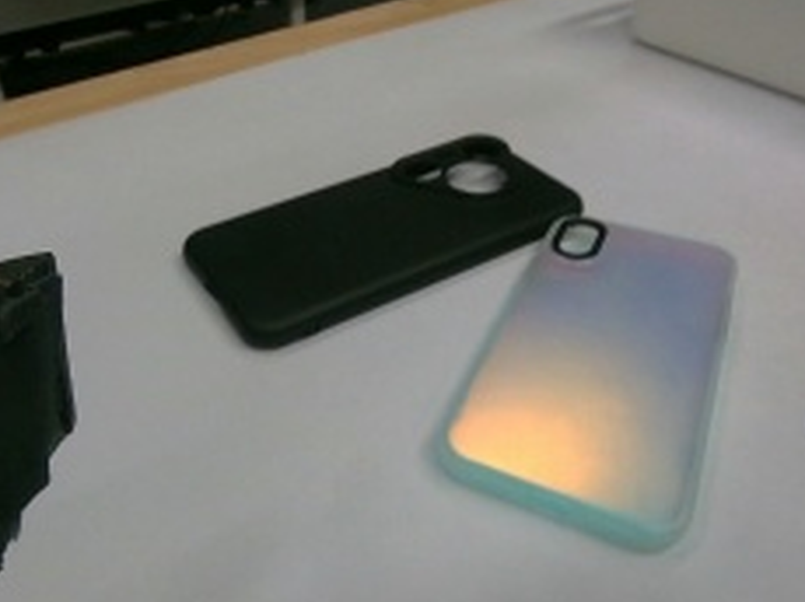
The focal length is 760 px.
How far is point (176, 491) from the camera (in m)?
0.224
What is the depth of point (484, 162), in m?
0.360
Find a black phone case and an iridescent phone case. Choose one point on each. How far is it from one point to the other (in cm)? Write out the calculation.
Black phone case: at (341, 250), depth ≈ 30.6 cm
Iridescent phone case: at (575, 428), depth ≈ 23.5 cm
Offset across the image ≈ 9.4 cm
Depth offset = 30.6 − 23.5 = 7.1 cm
Distance = √(offset across the image² + depth offset²) = √(9.4² + 7.1²) = 11.8 cm
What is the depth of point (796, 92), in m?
0.430
